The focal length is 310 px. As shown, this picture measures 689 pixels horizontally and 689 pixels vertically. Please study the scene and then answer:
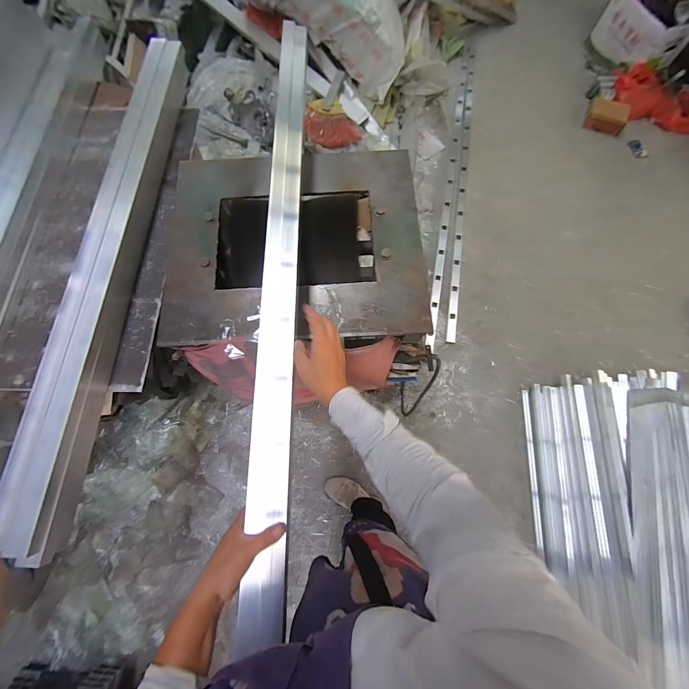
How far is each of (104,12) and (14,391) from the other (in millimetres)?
1655

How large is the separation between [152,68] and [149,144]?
10.05 inches

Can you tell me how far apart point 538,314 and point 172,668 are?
1.561 meters

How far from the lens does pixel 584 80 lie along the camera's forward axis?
1.715 meters

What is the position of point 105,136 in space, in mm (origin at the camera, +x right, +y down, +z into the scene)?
(-766, -667, 988)

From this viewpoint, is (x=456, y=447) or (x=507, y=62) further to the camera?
(x=507, y=62)

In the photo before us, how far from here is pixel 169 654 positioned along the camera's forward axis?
34.7 centimetres

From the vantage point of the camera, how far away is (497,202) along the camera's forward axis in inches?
59.52

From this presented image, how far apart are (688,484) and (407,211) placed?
1183 mm

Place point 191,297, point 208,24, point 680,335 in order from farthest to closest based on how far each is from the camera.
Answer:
point 208,24, point 680,335, point 191,297

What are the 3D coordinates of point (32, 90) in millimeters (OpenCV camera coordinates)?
(-895, -729, 883)

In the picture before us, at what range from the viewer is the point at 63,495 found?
667mm

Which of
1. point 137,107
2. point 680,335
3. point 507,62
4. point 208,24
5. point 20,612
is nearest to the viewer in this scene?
point 137,107

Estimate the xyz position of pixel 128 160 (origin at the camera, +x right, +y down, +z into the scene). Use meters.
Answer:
(-0.588, -0.501, 0.840)

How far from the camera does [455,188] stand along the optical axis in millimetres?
1530

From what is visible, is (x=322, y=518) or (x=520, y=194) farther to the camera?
(x=520, y=194)

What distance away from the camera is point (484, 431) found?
49.31 inches

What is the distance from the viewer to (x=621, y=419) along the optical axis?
3.726 ft

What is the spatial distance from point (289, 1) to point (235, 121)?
0.529 metres

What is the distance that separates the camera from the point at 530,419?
122.8cm

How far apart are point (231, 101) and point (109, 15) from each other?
68.4 centimetres

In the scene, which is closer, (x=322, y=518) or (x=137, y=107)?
(x=137, y=107)

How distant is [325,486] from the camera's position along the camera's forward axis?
3.954 ft
